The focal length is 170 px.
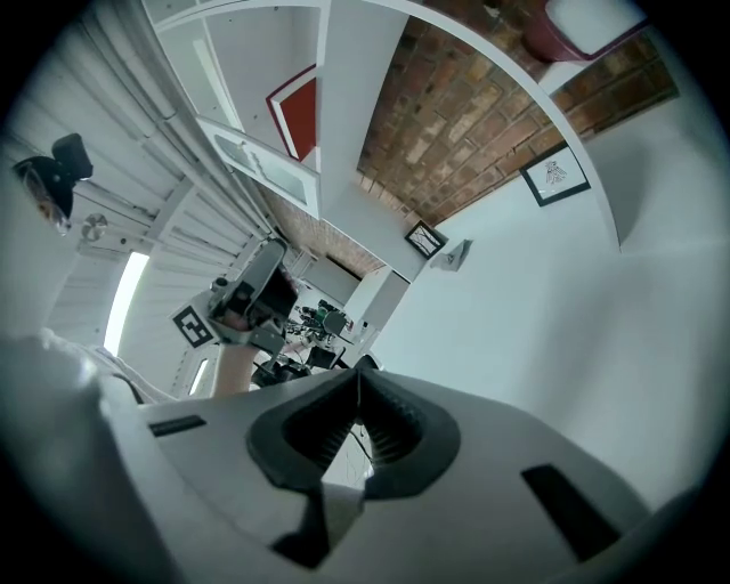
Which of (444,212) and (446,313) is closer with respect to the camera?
(446,313)

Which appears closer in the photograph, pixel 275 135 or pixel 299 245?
pixel 275 135

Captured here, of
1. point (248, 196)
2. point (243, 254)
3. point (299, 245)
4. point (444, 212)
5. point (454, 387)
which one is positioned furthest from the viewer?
point (299, 245)

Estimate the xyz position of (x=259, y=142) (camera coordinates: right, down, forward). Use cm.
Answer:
(-31.9, -45.4, 39.5)

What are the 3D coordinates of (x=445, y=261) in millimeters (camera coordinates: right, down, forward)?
(295, -91, 573)

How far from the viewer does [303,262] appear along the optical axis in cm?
366.9

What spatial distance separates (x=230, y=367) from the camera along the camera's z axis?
217mm

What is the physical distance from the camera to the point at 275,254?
0.185m

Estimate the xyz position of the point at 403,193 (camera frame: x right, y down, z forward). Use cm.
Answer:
(19.1, -43.6, 73.1)

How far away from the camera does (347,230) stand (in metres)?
0.732

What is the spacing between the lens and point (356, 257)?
6.805 ft

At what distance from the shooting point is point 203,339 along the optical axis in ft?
0.562

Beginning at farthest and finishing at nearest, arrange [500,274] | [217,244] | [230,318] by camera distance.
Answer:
[217,244]
[500,274]
[230,318]

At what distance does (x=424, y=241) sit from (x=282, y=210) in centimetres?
206.7

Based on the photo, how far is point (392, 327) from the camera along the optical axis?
2.251 ft

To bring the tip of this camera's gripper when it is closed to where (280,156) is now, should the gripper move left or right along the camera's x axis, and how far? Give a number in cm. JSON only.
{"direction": "left", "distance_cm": 23.5}

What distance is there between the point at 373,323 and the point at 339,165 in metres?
1.092

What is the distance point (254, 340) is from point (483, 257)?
0.561 meters

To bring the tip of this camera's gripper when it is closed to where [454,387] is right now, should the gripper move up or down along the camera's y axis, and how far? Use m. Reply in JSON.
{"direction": "down", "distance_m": 0.139}

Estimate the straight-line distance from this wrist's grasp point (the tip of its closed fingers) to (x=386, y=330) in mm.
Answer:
650

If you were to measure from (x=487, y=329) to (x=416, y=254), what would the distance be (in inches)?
21.78

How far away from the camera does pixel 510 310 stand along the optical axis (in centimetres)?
26.9

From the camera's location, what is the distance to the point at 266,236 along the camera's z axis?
2.806m

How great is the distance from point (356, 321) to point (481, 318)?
111.4 cm

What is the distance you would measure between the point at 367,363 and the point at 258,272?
1374 millimetres

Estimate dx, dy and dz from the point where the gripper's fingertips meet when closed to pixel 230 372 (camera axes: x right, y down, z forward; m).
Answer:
(-0.199, 0.081, 0.110)

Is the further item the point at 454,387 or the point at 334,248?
the point at 334,248
